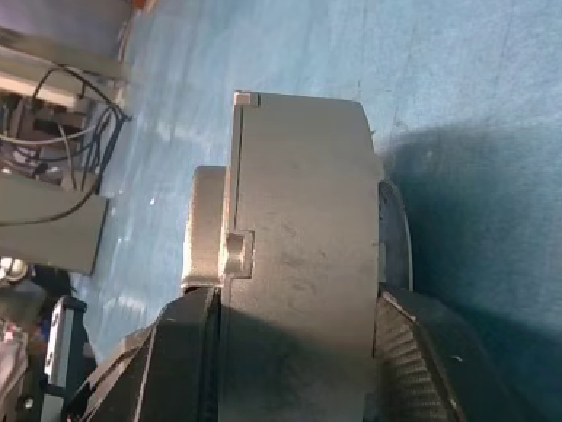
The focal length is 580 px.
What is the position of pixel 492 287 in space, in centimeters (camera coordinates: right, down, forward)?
(4.1, 1.5, 11.5)

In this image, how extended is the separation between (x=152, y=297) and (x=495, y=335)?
1.015ft

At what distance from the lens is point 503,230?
0.383ft

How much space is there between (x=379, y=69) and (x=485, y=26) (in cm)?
4.4

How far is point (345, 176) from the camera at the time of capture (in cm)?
10.3

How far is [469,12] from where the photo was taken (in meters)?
0.145

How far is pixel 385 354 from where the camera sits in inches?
3.46

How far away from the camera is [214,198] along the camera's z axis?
113 millimetres

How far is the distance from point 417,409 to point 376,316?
0.021 meters

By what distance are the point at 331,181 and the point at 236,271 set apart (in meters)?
0.023

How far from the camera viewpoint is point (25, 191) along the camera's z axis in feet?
2.201

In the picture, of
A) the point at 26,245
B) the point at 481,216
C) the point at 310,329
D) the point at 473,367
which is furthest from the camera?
the point at 26,245

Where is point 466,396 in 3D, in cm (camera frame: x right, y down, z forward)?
(2.1, 2.2, 6.7)

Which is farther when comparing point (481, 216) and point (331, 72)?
point (331, 72)

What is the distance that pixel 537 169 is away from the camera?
113 millimetres

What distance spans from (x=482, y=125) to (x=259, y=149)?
0.054 meters

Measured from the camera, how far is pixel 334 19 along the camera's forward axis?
0.716 feet

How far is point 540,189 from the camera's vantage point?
11.1 cm

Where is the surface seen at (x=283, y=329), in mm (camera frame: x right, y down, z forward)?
(0, 19, 92)

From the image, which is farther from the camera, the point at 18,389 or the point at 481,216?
the point at 18,389

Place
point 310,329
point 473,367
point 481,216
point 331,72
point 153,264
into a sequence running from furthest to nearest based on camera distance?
point 153,264 > point 331,72 > point 481,216 > point 310,329 > point 473,367

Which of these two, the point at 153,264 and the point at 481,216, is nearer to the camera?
the point at 481,216

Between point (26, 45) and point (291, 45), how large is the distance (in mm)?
672
